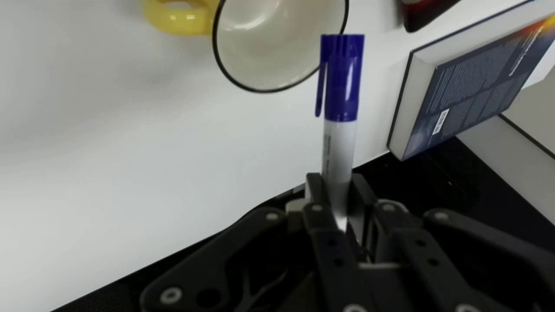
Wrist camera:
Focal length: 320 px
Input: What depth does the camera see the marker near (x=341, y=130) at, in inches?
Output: 5.6
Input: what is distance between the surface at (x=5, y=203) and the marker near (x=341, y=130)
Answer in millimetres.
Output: 340
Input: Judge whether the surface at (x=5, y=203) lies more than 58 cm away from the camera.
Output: Nope
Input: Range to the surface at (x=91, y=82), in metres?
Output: 0.259
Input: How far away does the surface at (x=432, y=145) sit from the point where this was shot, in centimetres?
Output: 55.6
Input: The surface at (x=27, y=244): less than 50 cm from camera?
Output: Yep
